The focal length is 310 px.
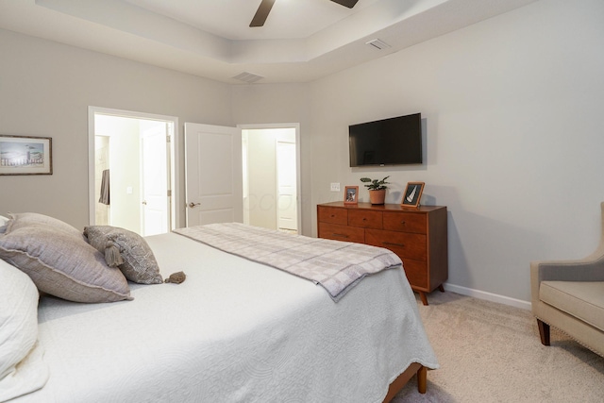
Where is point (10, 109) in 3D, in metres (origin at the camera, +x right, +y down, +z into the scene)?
(-2.71, -0.86, 2.89)

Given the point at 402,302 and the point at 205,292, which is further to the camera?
the point at 402,302

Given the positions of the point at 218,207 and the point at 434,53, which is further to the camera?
the point at 218,207

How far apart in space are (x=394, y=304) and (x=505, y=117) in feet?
7.44

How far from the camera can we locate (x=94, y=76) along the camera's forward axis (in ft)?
11.1

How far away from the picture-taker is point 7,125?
2875 mm

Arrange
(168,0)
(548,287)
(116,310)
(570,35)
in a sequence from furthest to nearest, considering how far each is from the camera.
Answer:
1. (168,0)
2. (570,35)
3. (548,287)
4. (116,310)

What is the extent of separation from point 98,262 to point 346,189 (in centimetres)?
308

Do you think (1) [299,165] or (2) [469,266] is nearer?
(2) [469,266]

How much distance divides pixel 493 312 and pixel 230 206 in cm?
335

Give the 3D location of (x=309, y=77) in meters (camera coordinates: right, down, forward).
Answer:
(0.10, -1.73, 4.36)

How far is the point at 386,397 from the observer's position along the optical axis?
1452mm

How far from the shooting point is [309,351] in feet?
3.67

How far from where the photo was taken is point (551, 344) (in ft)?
7.14

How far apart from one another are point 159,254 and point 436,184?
2753 mm

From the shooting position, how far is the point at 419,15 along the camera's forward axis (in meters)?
2.75

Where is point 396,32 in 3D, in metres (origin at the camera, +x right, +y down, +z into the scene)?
(0.94, -1.67, 3.07)

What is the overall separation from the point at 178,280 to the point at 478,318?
97.4 inches

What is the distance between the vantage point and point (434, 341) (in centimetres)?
227

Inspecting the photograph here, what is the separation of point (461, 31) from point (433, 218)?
1.86m

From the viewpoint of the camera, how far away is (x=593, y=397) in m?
1.66

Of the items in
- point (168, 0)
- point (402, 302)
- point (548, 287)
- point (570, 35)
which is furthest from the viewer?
point (168, 0)

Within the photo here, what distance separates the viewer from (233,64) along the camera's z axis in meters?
3.80
